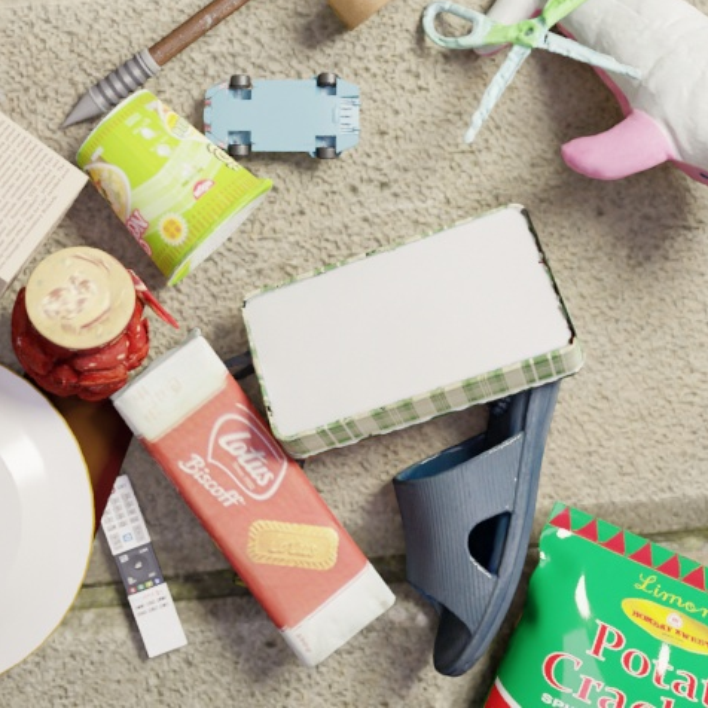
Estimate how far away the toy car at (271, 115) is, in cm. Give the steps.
Edges: (201, 115), (359, 115)
Real span: about 11.1 cm
Apparent span = 359 - 201 = 158 px
Focal length: about 1360 px
Distance from the camera = focal length * real span / apparent span = 1360 * 11.1 / 158 = 95.5 cm
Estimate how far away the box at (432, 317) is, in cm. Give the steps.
Edges: (260, 390), (558, 286)
Real span: about 20.7 cm
Apparent span = sqrt((558 - 260)^2 + (390 - 286)^2) = 316 px
Distance from the camera = focal length * real span / apparent span = 1360 * 20.7 / 316 = 89.1 cm
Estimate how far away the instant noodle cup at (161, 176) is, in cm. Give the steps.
Edges: (107, 113), (225, 240)
Real span: about 11.7 cm
Apparent span = sqrt((225 - 107)^2 + (240 - 113)^2) = 173 px
Distance from the camera = focal length * real span / apparent span = 1360 * 11.7 / 173 = 92.0 cm
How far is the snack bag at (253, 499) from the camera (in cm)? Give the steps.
Edges: (155, 363), (355, 636)
Real span: about 22.7 cm
Apparent span = sqrt((355 - 155)^2 + (636 - 363)^2) = 338 px
Distance from the camera = focal length * real span / apparent span = 1360 * 22.7 / 338 = 91.3 cm
